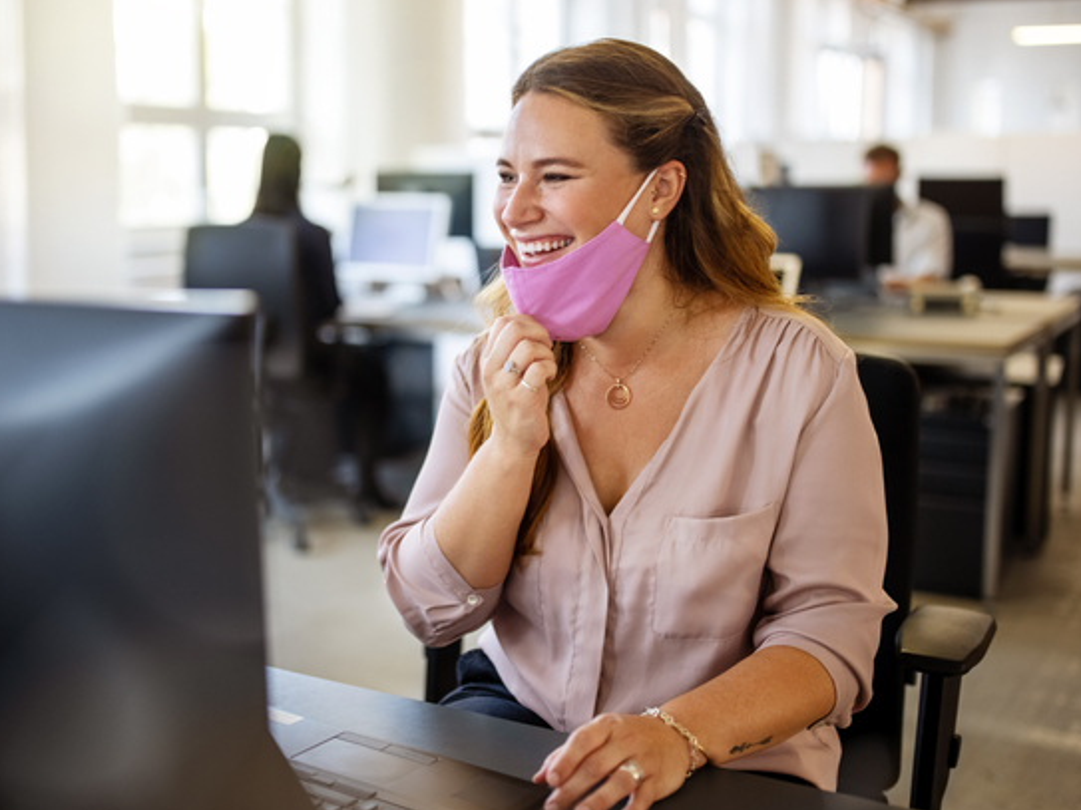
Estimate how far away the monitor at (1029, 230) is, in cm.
744.5
